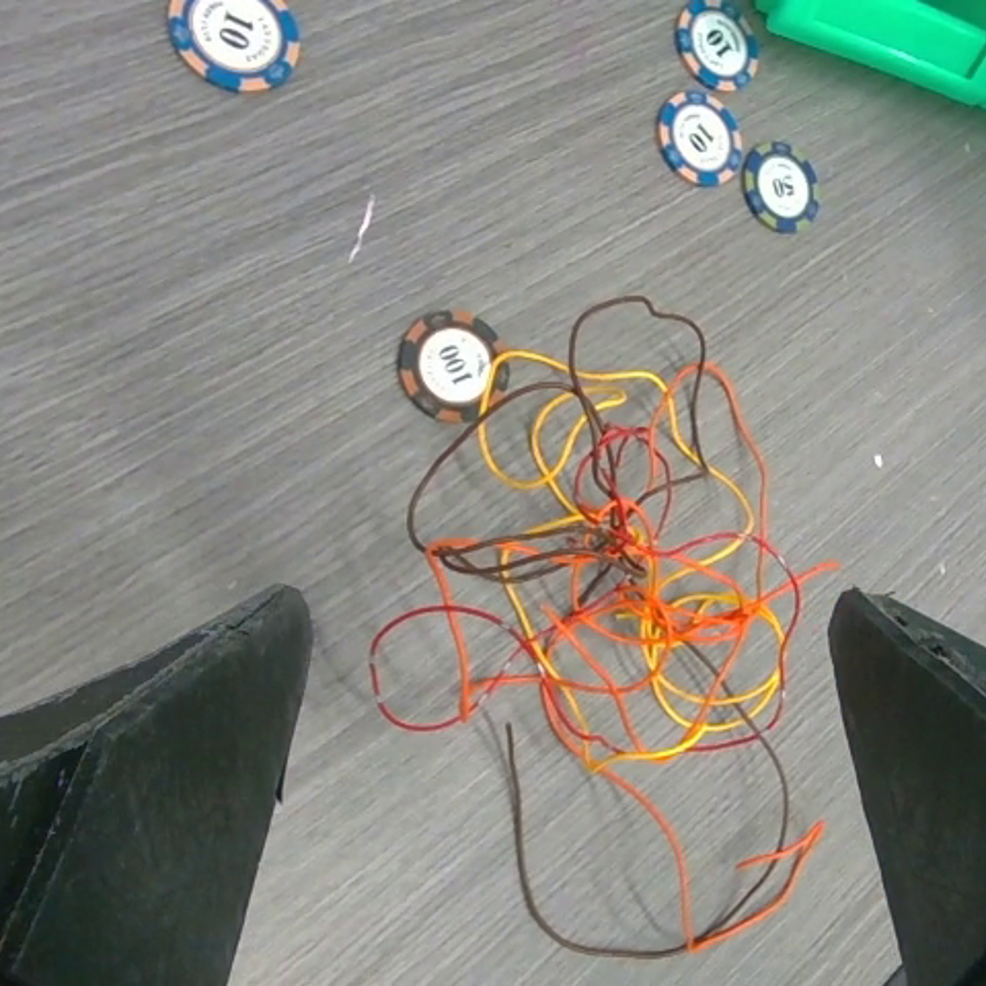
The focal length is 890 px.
Which side of centre would the green bin @ column 947, row 42 appear on in a copy of this photo wrongly mirrored left-to-right once, right or left?
Left
Reading the photo left to right like a line of English text, do you come to the green bin @ column 947, row 42 before or after the photo's centre?
After
